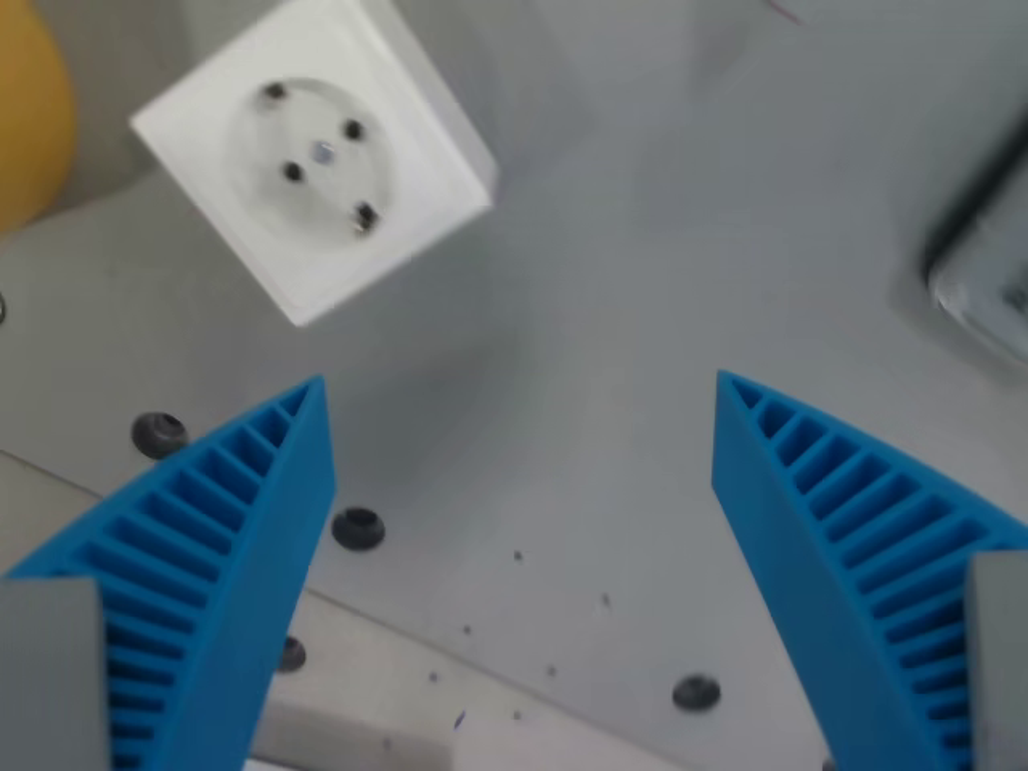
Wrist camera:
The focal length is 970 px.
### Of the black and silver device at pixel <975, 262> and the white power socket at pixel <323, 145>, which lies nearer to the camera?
The white power socket

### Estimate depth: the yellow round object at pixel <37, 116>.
248 mm

